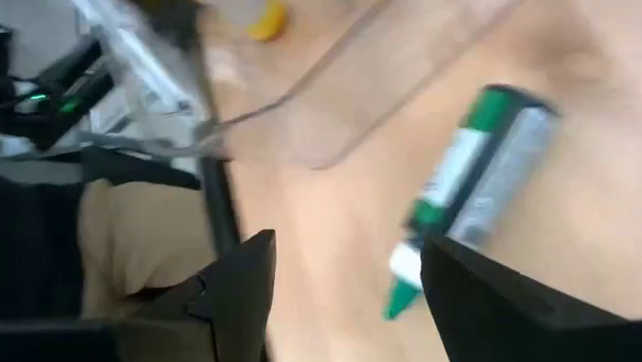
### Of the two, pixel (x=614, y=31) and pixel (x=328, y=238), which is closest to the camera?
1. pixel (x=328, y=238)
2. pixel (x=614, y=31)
2

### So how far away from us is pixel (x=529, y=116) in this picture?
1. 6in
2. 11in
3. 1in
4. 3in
1

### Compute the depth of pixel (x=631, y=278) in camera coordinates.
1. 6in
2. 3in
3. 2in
1

